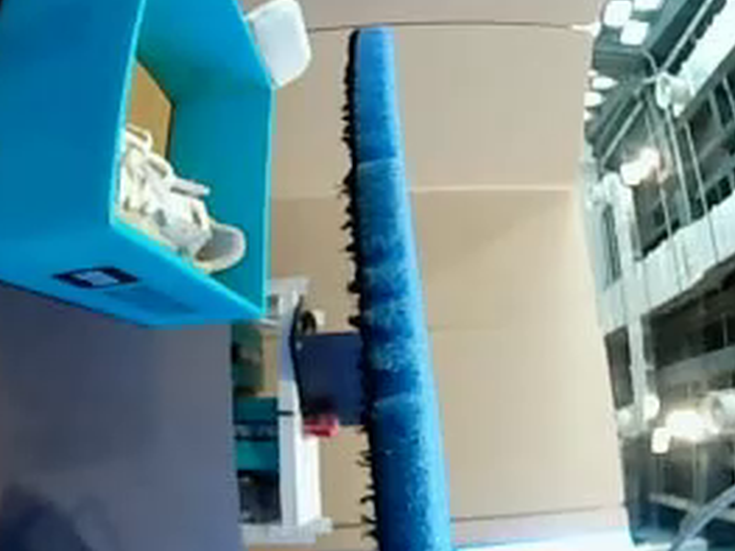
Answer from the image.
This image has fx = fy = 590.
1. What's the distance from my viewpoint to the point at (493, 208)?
Roughly 2755 mm
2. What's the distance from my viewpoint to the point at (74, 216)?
Roughly 312 mm
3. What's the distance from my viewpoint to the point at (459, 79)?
Roughly 2497 mm
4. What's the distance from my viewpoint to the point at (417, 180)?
Roughly 2799 mm
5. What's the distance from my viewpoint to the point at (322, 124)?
Roughly 2647 mm
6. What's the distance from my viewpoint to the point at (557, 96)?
Roughly 2503 mm
